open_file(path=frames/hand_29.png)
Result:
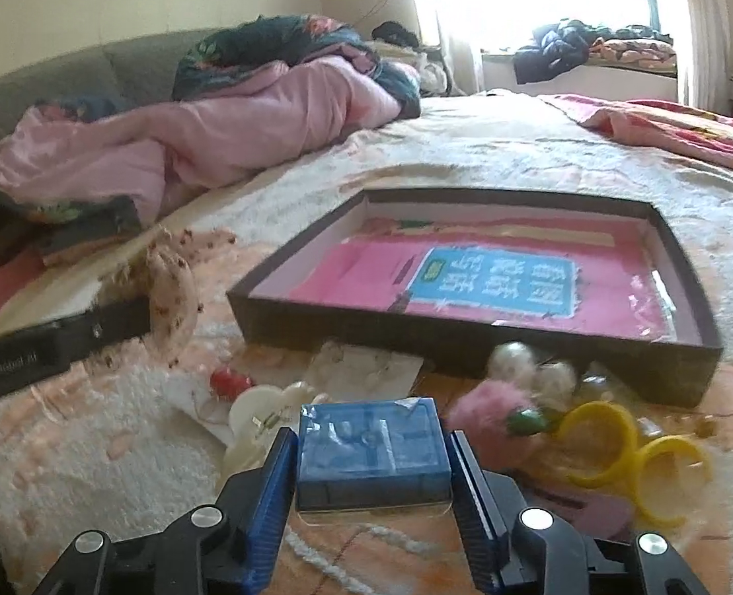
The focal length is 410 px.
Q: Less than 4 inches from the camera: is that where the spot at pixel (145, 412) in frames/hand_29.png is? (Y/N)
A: N.
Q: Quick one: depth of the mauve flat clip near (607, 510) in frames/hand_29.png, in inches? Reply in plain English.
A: About 4.1 inches.
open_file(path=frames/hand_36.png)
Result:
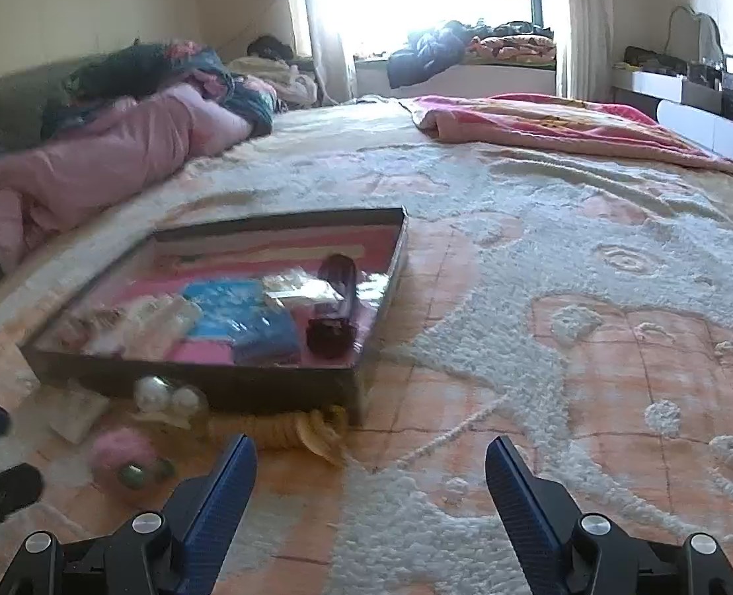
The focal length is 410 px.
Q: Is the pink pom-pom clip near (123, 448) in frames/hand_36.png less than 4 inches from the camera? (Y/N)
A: N.
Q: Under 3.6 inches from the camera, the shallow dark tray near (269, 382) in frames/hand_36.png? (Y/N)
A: N.
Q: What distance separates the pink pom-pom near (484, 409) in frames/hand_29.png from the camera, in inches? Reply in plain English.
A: It's 5.7 inches away.
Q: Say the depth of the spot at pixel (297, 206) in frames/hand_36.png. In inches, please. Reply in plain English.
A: Roughly 20.8 inches.
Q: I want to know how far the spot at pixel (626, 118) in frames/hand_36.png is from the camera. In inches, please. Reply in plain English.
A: Depth: 45.6 inches.
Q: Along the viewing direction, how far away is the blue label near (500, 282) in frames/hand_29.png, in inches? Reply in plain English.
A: I'd say 11.2 inches.
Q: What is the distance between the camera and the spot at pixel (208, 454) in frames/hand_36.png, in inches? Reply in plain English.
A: 7.6 inches from the camera.
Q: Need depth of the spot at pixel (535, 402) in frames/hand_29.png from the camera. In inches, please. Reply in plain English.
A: Depth: 6.2 inches.
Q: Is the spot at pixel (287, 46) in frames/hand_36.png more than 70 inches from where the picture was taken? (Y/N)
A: Y.
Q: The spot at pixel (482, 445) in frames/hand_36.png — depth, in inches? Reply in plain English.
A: I'd estimate 7.2 inches.
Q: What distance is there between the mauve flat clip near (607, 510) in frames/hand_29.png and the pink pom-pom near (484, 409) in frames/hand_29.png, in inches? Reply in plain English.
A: Around 2.4 inches.
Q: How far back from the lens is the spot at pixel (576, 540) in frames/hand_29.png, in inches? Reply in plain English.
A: I'd say 2.3 inches.
